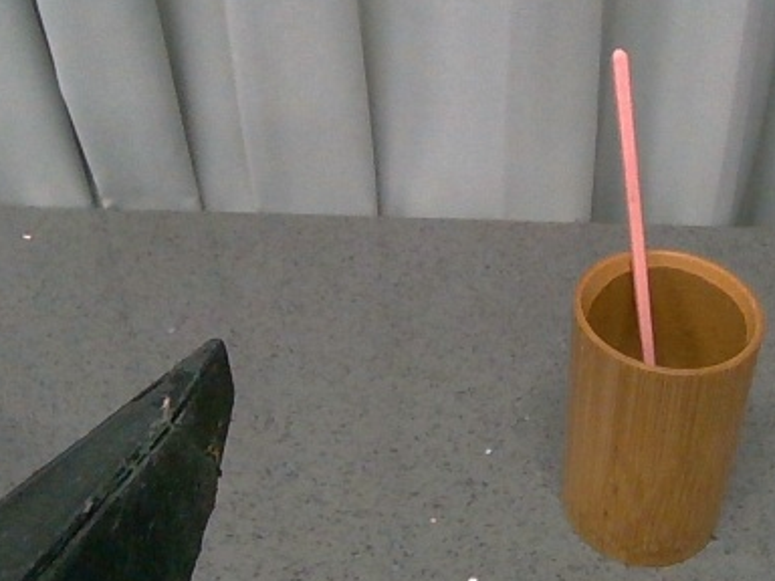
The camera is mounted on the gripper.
To bring the tool in line with the salmon-pink chopstick, nudge it right.
For the fingertips to be even with the salmon-pink chopstick, the arm must advance 9.8 in.
